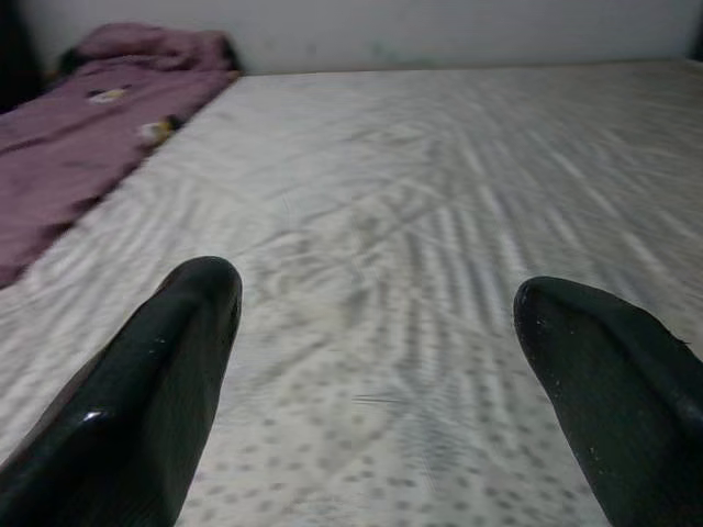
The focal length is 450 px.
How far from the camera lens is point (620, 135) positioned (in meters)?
0.787

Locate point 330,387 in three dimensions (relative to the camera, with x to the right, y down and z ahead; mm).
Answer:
(-20, 99, 366)

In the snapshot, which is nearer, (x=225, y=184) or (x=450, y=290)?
(x=450, y=290)

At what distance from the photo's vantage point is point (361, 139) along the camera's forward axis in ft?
2.657

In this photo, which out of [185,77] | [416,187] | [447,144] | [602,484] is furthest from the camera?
[185,77]

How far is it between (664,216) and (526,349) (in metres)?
0.590

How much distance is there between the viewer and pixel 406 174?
27.03 inches

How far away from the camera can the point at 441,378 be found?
36.7 cm

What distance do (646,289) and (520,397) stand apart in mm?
208

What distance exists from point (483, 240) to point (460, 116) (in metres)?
0.458

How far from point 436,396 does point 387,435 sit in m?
0.052

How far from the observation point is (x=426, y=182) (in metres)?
0.659

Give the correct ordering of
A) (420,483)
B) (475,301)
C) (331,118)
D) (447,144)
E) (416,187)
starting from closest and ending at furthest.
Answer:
(420,483)
(475,301)
(416,187)
(447,144)
(331,118)

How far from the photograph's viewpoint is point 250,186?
684 millimetres

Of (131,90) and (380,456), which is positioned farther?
(131,90)

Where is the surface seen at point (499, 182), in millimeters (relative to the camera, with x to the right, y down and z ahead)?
(212, -122, 651)

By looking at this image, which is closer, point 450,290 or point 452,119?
point 450,290

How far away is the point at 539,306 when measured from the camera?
93 millimetres

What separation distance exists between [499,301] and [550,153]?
411mm

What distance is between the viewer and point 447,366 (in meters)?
0.378

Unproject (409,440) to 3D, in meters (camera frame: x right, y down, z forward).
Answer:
(0.040, 0.127, 0.324)

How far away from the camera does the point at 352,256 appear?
516 mm

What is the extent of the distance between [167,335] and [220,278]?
0.027 metres
